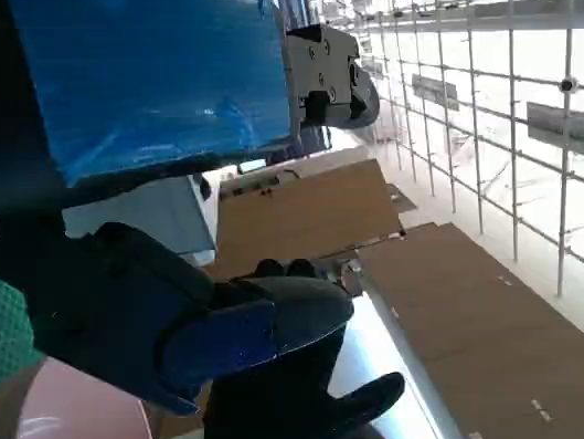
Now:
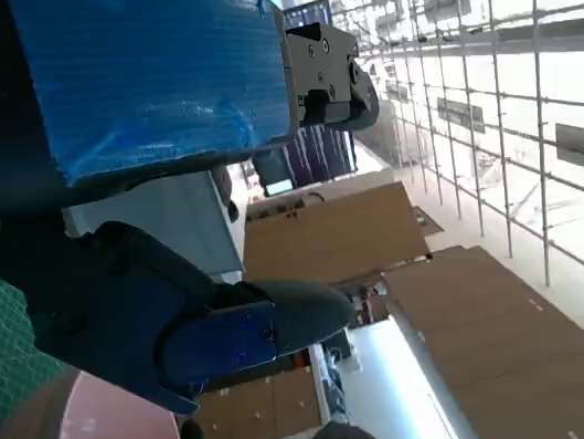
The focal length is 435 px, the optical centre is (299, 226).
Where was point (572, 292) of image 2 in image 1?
[538, 267]
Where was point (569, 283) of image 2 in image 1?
[535, 259]
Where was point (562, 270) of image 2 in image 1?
[530, 246]
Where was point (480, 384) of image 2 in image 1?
[450, 357]
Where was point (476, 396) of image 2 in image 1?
[446, 369]
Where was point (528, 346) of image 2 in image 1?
[496, 320]
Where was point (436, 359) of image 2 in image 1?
[408, 334]
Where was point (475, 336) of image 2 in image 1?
[446, 311]
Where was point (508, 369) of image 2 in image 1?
[477, 343]
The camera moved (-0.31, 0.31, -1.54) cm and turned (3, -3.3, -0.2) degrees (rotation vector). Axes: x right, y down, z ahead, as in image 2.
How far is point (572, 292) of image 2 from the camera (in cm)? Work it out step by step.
Same point in image 1: (538, 267)
Lens distortion: small
Corrected for the turn = (538, 267) rotated by (-3, 3.3, 0.2) degrees = (573, 293)
Shift in x = 573 - 572 = 1 px, too small to triangulate
Estimated depth ≈ 300.4 cm
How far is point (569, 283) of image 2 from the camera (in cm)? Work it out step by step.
Same point in image 1: (535, 259)
Lens distortion: small
Corrected for the turn = (535, 259) rotated by (-3, 3.3, 0.2) degrees = (570, 284)
Shift in x = 570 - 569 = 1 px, too small to triangulate
Estimated depth ≈ 306.0 cm
